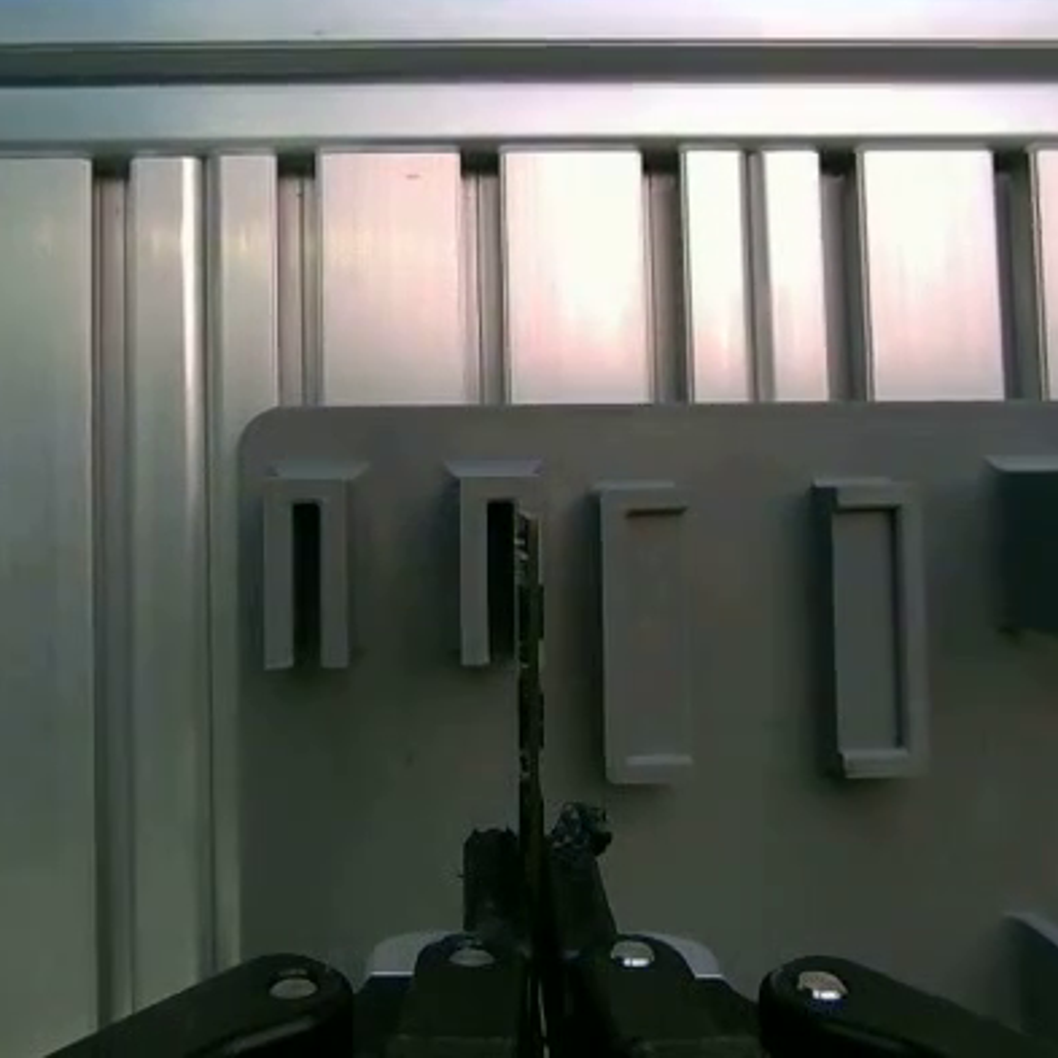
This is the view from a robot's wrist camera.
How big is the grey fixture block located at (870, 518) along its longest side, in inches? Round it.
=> 2 in
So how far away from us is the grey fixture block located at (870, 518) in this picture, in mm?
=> 215 mm
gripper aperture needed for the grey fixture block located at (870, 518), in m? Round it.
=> 0.02 m
